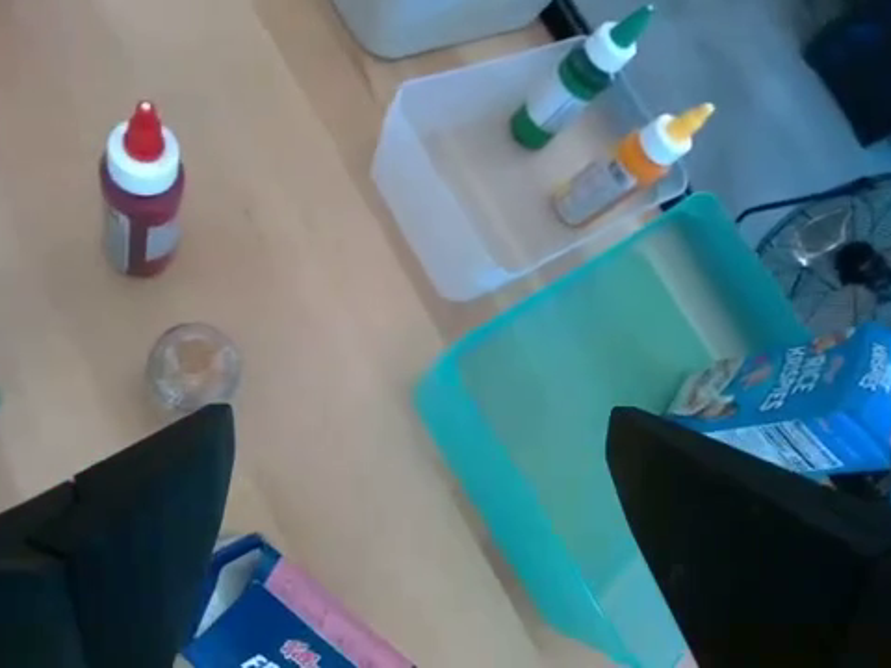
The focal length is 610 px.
**On the image's horizontal axis, does the red-capped bottle fall left or right of the blue box @ (808, 405)?
A) right B) left**
B

**If the red-capped bottle were slid to the blue box @ (808, 405), which way would it move in the image, down or up?
A) up B) down**
B

